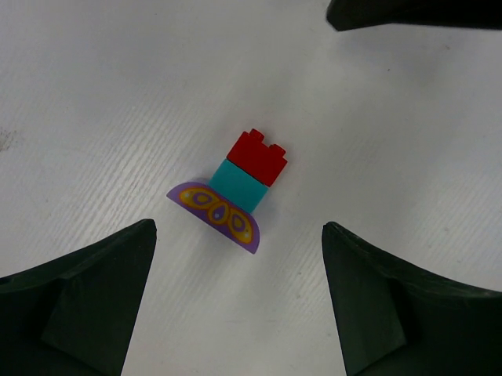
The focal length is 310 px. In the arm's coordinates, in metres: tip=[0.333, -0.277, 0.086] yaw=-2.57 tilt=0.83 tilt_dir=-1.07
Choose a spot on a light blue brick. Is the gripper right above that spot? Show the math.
Light blue brick: at (230, 182)
Going straight down, the gripper lands at: (235, 218)
Error right in the picture ≈ -0.003 m
Error up in the picture ≈ 0.022 m
Picture right, in the arm's axes = (cos(yaw), sin(yaw)) = (cos(-2.57), sin(-2.57)) = (-0.841, -0.541)
Picture up, in the arm's axes = (-sin(yaw), cos(yaw)) = (0.541, -0.841)
Move = error right · picture right + error up · picture up = -0.003 · (-0.841, -0.541) + 0.022 · (0.541, -0.841) = (0.014, -0.017) m
Goal = tip + move = (0.333, -0.277) + (0.014, -0.017) = (0.347, -0.294) m
Distance to move = √(0.014² + (-0.017)²) = 0.022 m
Lined up (within 0.02 m)? 0.022 ≥ 0.02, so no
